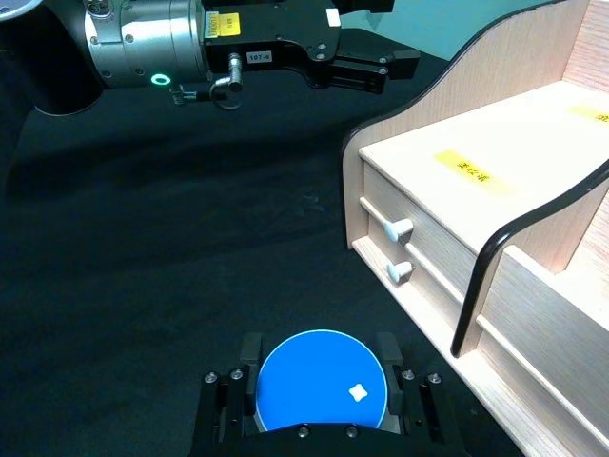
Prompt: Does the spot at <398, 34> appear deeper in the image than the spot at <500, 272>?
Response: Yes

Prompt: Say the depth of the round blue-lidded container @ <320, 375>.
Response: 16.3 cm

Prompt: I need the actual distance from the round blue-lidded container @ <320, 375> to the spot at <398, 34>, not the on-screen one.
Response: 64.1 cm

